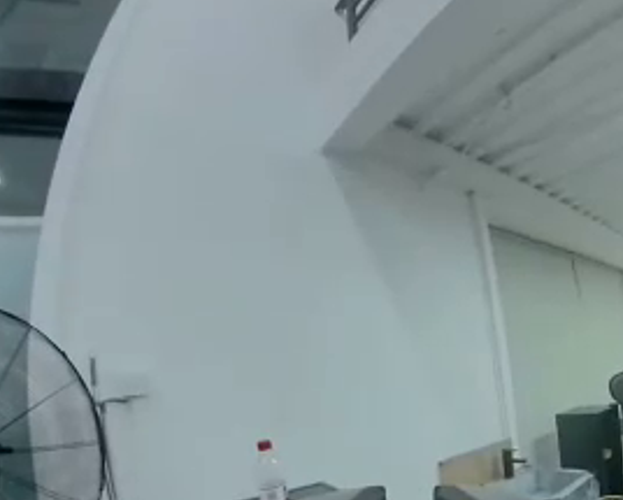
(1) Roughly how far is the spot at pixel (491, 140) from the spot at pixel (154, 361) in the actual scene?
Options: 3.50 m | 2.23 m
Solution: 2.23 m
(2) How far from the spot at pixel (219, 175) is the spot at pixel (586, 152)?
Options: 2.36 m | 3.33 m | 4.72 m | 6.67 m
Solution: 2.36 m
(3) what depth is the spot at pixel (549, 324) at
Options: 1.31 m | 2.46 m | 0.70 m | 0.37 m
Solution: 2.46 m
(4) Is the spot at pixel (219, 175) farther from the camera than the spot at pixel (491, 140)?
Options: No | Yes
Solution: No
